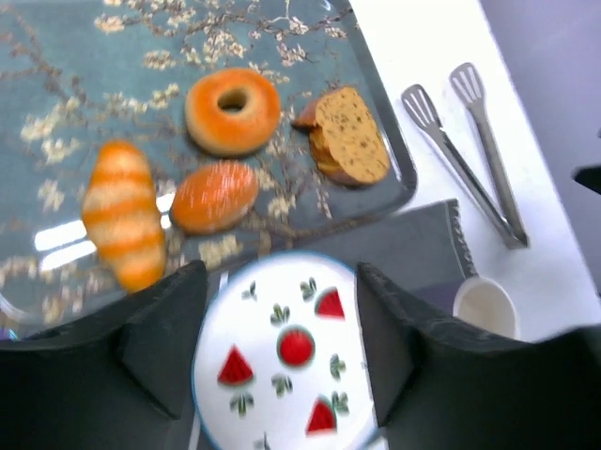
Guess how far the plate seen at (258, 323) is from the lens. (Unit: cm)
34.8
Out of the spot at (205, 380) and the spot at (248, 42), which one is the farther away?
spot at (248, 42)
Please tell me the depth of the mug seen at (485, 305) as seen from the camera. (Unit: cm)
36.2
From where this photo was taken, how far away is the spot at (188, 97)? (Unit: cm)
34.2
